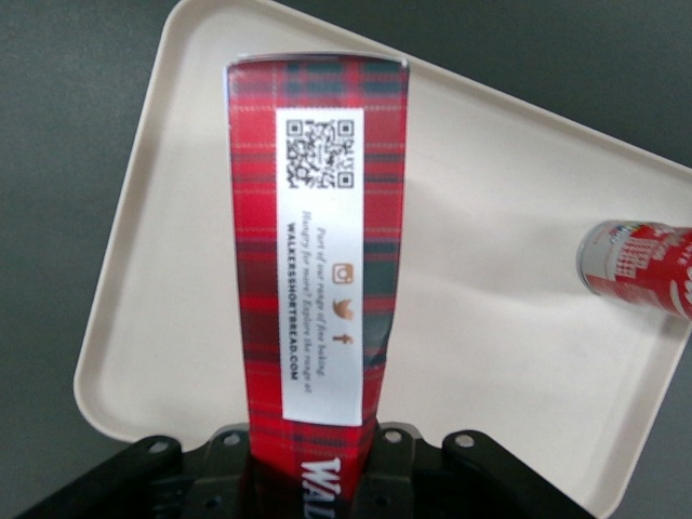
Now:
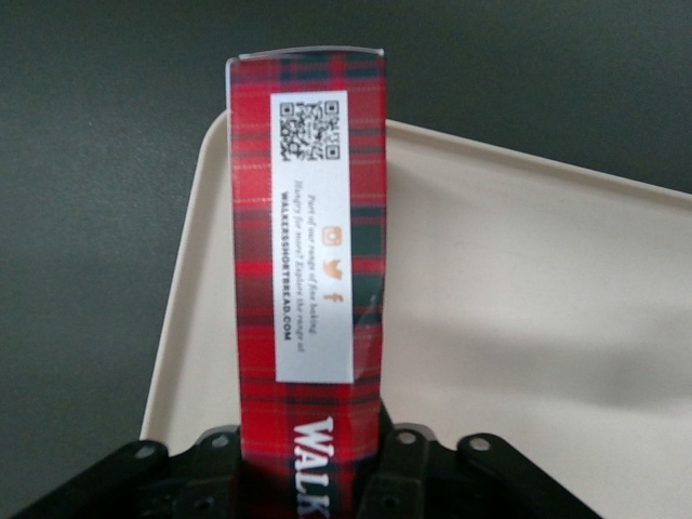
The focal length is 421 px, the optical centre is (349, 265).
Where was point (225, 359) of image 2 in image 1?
[177, 219]
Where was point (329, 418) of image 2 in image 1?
moved
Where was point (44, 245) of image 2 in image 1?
[19, 103]
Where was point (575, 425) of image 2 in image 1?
[461, 304]
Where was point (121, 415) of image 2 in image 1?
[86, 258]
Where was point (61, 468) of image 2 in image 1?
[35, 295]
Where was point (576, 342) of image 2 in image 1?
[470, 238]
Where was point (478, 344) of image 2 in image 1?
hidden
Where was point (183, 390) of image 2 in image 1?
[140, 242]
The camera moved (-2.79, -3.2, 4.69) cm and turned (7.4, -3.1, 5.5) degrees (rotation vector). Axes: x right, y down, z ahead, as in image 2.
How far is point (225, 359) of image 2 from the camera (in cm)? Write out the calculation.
Same point in image 1: (177, 219)
Lens distortion: small
Without the rotation = (177, 219) rotated by (-7.4, 3.1, -5.5) degrees = (203, 289)
Parallax in y = 289 − 359 = -70 px
Pixels from centre = 289 − 265 = 24 px
Depth = (focal length × move down − pixels from centre × move ahead) ÷ parallax = (421 × (-3.2) − 24 × 4.69) ÷ (-70) = (-1347.2 − 112.56) ÷ (-70) = -1459.76 ÷ (-70) = 20.9 cm
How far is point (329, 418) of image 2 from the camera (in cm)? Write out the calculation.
Same point in image 1: it moved, so can't triangulate
Depth ≈ 10.5 cm
